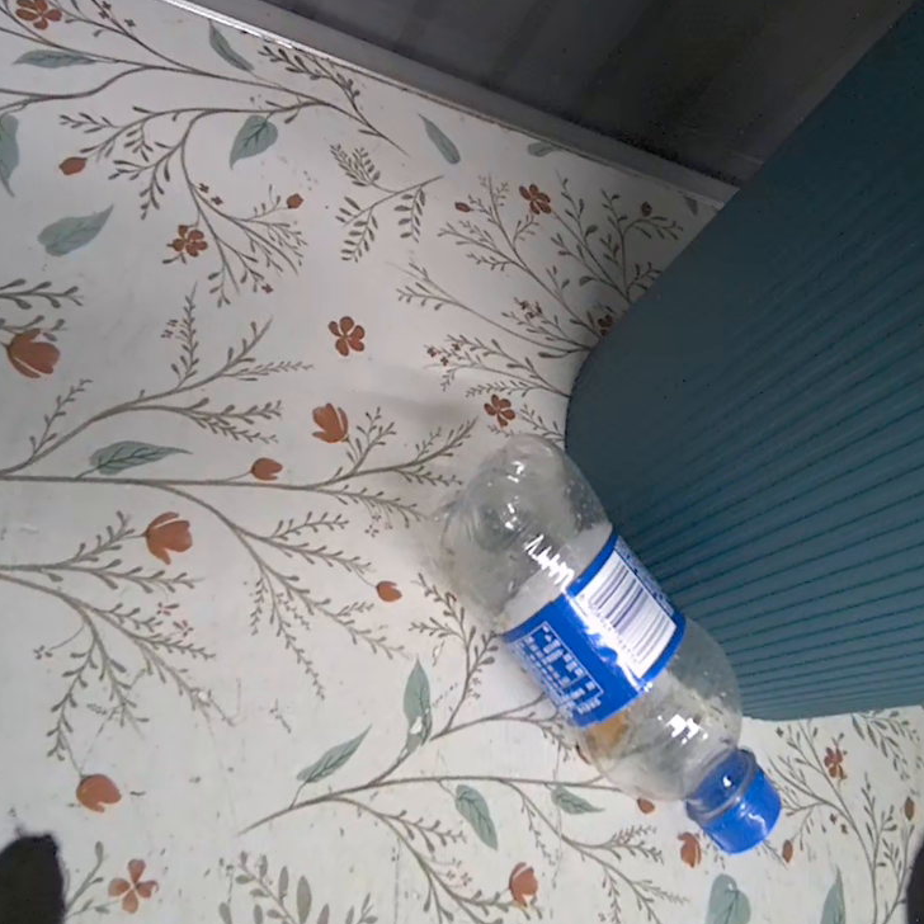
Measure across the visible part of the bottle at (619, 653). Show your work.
True size ≈ 5.1 cm
Opposite edges: (557, 704), (675, 609)
Size in the image = √((675 - 557)² + (704 - 609)²) = 151 px
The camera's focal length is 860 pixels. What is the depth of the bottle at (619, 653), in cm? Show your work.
Distance = focal length × true size / size in the image = 860 × 5.1 / 151 = 29.0 cm
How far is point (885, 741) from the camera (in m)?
0.41
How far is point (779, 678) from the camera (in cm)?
32.9
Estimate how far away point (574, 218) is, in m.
0.46
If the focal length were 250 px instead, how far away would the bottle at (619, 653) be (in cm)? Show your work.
Distance = focal length × true size / size in the image = 250 × 5.1 / 151 = 8.4 cm
